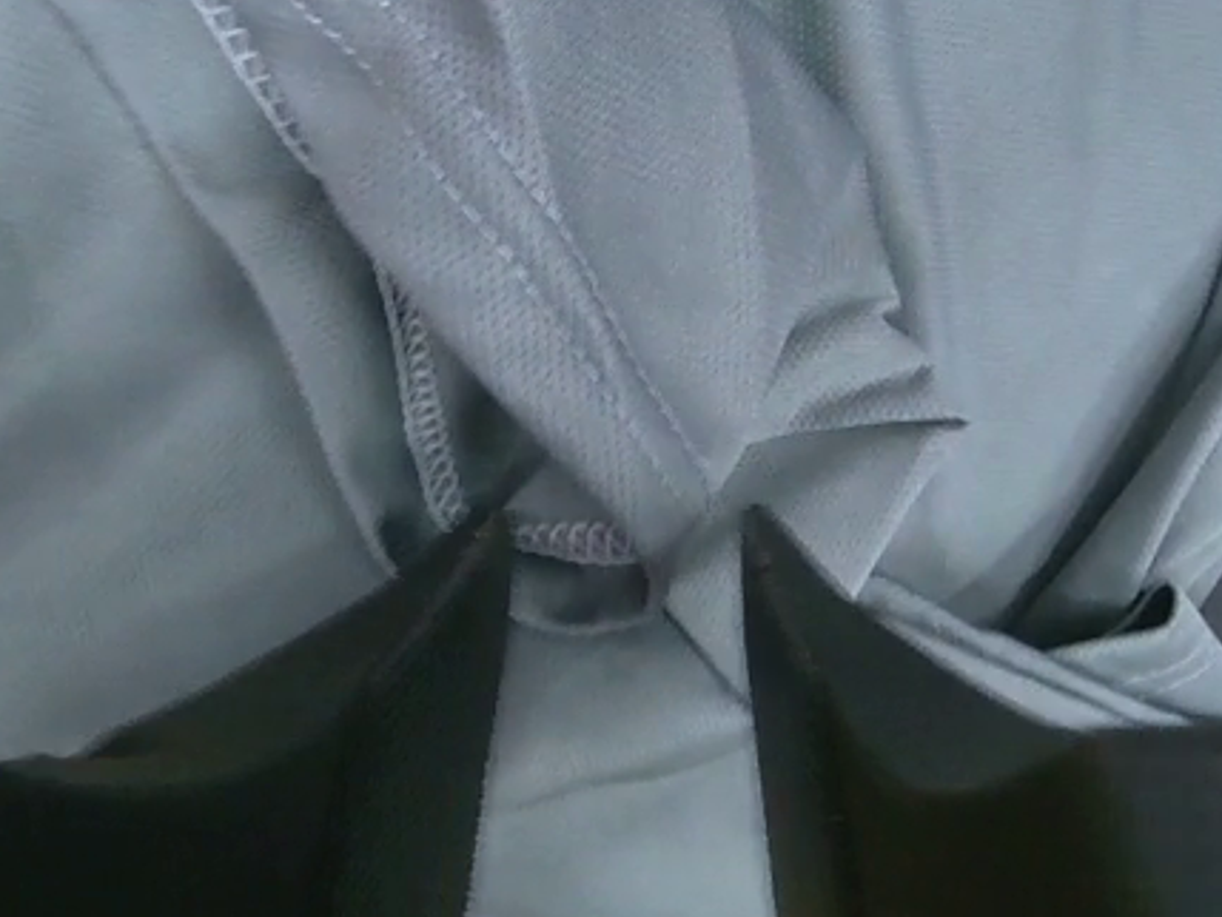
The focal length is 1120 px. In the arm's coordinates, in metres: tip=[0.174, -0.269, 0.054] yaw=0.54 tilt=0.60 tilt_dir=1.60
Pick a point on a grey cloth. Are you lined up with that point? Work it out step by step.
Grey cloth: pixel (952, 129)
Spot straight below the gripper: (569, 448)
Offset right in the picture ≈ 0.070 m
Offset up in the picture ≈ 0.044 m
Picture right, in the arm's axes = (cos(yaw), sin(yaw)) = (cos(0.54), sin(0.54)) = (0.858, 0.514)
Picture up, in the arm's axes = (-sin(yaw), cos(yaw)) = (-0.514, 0.858)
Move = offset right × picture right + offset up × picture up = 0.070 × (0.858, 0.514) + 0.044 × (-0.514, 0.858) = (0.037, 0.074) m
Goal = tip + move = (0.174, -0.269) + (0.037, 0.074) = (0.211, -0.195) m
Distance to move = √(0.037² + 0.074²) = 0.083 m
Lined up (within 0.02 m)? 0.083 ≥ 0.02, so no
